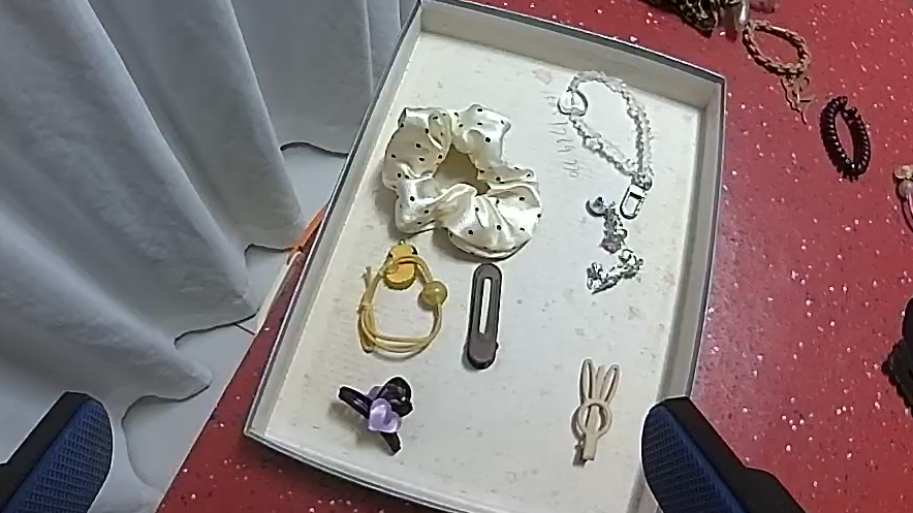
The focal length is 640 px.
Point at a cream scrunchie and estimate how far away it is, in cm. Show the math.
Location: (490, 221)
Edge pixels: (385, 152), (539, 198)
Apparent size = √((539 − 385)² + (198 − 152)²) = 161 px
Actual size ≈ 9.1 cm
Distance from the camera = focal length × actual size / apparent size = 640 × 9.1 / 161 = 36.2 cm
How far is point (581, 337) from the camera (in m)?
0.332
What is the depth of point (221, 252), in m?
0.752
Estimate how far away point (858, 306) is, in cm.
32.5
